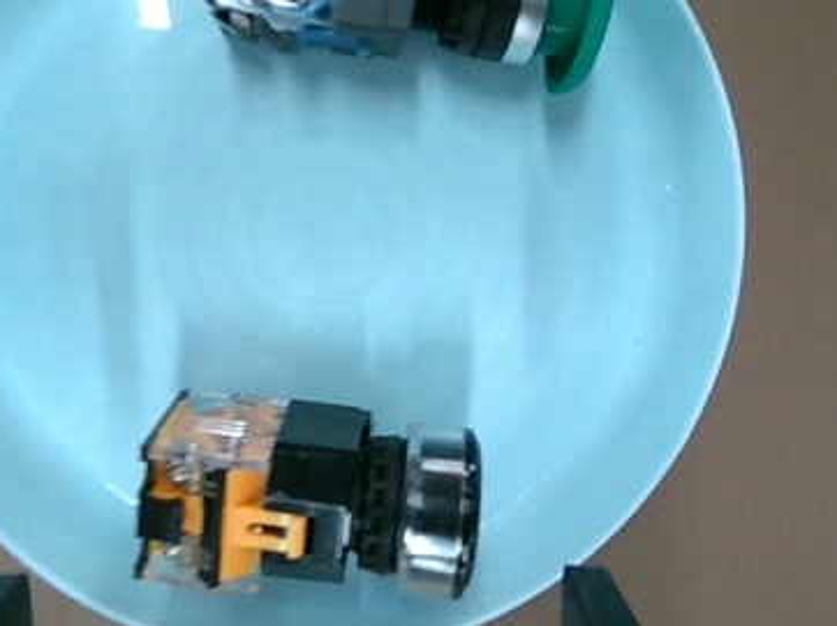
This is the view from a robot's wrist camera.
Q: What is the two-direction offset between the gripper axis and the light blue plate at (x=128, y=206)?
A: Left: 4.1 cm, up: 6.9 cm.
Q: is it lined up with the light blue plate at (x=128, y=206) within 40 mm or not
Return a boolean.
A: False
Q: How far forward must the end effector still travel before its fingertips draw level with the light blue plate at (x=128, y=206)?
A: 4.0 cm.
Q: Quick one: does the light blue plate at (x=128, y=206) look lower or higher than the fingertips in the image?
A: Higher.
